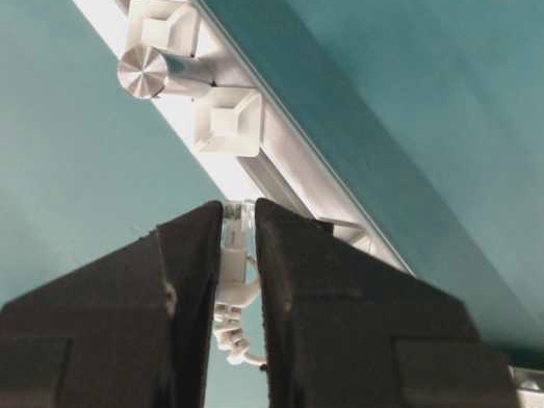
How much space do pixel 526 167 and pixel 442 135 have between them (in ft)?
0.09

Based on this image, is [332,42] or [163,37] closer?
[163,37]

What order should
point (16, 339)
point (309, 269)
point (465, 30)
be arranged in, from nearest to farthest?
point (16, 339) → point (309, 269) → point (465, 30)

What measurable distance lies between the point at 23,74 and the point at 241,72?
8.7cm

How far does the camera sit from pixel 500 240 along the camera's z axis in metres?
0.22

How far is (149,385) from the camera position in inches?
2.72

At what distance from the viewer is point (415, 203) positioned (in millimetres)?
225

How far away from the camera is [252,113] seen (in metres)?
0.19

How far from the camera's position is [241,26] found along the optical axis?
224 millimetres

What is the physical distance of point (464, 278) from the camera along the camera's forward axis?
22.6cm

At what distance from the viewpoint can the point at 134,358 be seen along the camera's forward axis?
0.07 meters

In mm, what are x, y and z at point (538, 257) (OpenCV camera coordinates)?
(86, 17, 223)

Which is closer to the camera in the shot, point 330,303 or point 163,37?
point 330,303

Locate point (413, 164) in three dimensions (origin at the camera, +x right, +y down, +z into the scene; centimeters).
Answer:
(4.6, -1.3, 22.3)

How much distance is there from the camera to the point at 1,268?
9.57 inches

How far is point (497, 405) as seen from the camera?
7.0 cm

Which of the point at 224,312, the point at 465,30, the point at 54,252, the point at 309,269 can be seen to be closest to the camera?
the point at 309,269

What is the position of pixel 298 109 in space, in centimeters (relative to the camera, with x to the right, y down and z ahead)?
(0.9, -3.1, 22.5)

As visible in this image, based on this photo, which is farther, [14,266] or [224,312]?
[14,266]

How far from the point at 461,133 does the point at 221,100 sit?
80 millimetres

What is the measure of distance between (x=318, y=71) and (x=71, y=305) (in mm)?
157

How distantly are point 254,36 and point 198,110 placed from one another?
0.04m
